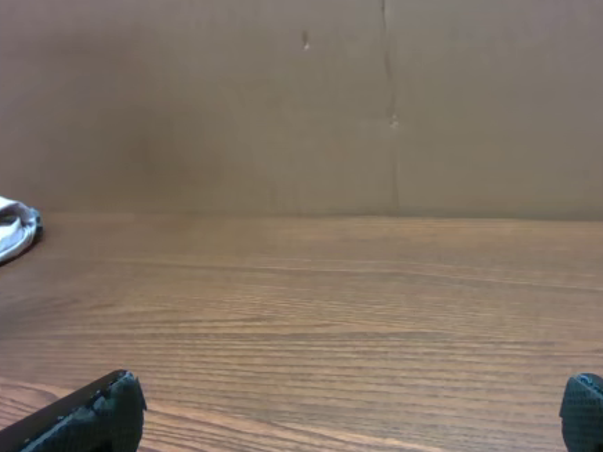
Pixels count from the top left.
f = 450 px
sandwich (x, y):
no sandwich in this image
far object the spot at x=119, y=393 vs the brown board wall at x=383, y=97:
brown board wall at x=383, y=97
